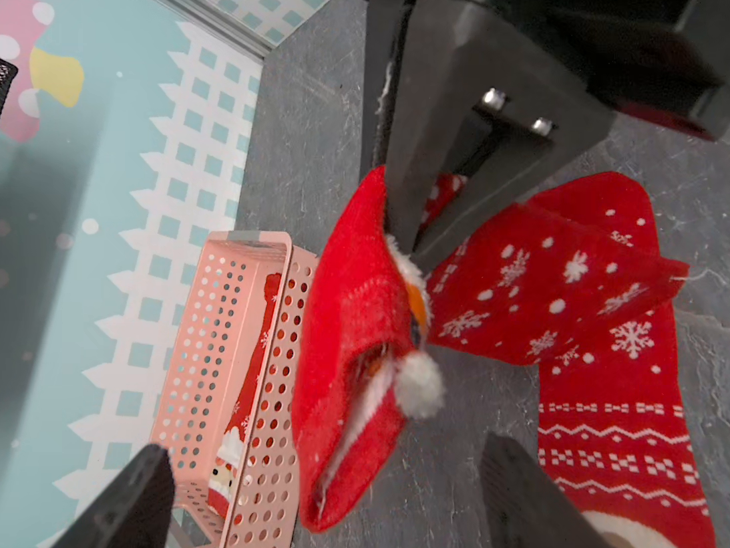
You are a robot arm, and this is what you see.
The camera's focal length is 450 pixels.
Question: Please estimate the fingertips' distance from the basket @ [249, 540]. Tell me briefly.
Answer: The basket @ [249, 540] lies roughly 37.5 cm from the fingertips.

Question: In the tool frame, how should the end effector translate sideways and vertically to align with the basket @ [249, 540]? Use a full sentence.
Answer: It's 6.6 cm left and 32.7 cm down in the gripper's frame.

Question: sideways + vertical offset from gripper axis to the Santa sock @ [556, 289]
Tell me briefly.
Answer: You'd move 9.9 cm right and 2.4 cm down.

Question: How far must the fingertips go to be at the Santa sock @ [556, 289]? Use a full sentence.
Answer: The straight-line distance between the gripper tips and the Santa sock @ [556, 289] is 14.1 cm.

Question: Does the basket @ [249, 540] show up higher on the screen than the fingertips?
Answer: No.

